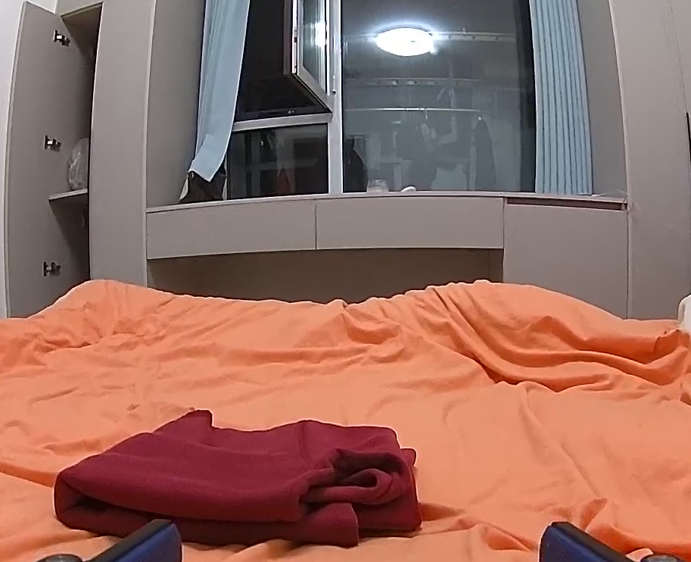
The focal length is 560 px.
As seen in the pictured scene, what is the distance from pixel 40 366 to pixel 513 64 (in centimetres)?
272.0

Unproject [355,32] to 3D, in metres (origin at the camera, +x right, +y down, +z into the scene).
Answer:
(0.045, -1.389, 2.906)

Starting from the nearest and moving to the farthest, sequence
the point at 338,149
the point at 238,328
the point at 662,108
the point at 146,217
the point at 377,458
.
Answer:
the point at 377,458 → the point at 238,328 → the point at 662,108 → the point at 146,217 → the point at 338,149

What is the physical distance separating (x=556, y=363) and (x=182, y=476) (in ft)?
2.485

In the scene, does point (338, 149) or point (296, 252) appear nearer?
point (296, 252)

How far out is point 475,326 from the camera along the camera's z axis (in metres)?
1.051

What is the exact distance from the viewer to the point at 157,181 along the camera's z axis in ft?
7.503

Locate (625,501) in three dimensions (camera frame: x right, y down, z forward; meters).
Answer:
(0.255, 0.189, 0.432)

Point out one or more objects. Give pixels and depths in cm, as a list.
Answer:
- open door [32, 167]: 218.6 cm
- red garment [242, 483]: 33.9 cm
- bed stand grey wardrobes [658, 130]: 187.4 cm

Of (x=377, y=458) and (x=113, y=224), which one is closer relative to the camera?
(x=377, y=458)

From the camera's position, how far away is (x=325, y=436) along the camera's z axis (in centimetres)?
51.6

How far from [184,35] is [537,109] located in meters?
1.673

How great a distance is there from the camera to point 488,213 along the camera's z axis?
1.988 metres

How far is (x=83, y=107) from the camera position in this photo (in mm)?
2521

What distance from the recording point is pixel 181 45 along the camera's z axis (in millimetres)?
2429

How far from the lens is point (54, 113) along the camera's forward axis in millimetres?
2298

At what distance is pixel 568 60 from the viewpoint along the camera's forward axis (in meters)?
2.357

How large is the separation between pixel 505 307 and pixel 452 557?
78.8 cm
